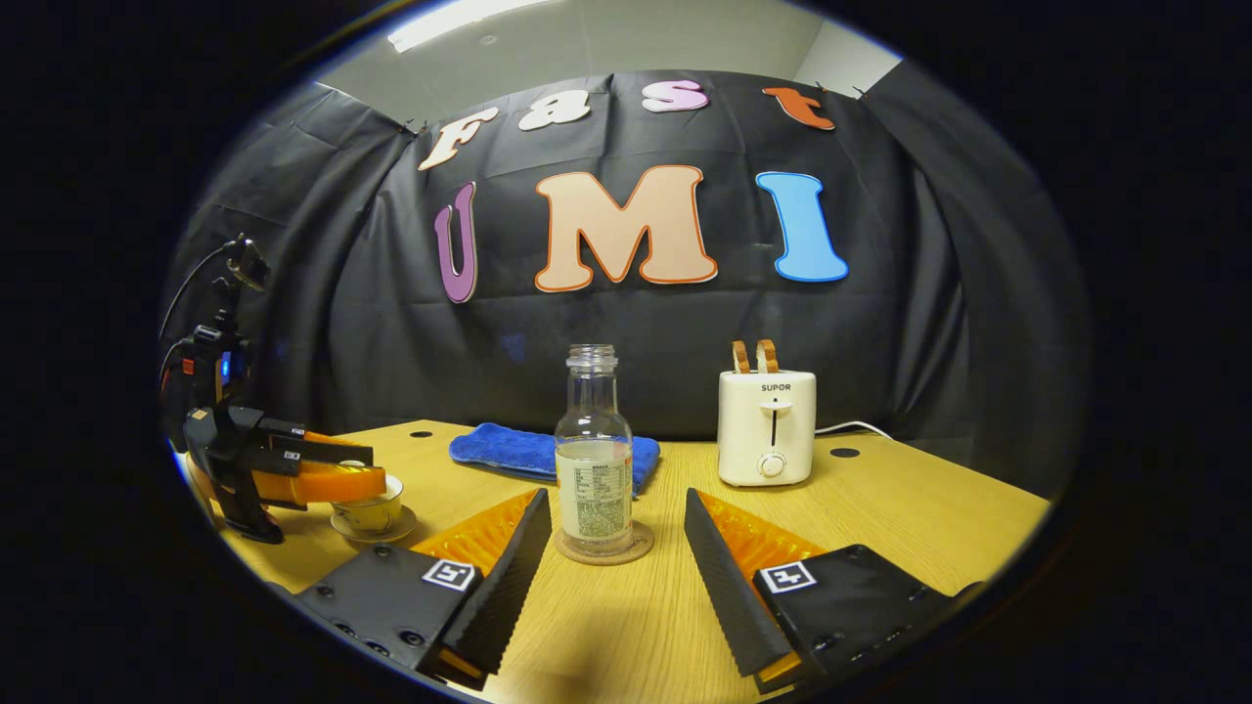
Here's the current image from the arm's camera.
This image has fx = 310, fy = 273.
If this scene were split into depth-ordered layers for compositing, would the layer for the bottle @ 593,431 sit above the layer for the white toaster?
Yes

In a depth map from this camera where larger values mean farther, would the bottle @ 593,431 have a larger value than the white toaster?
No

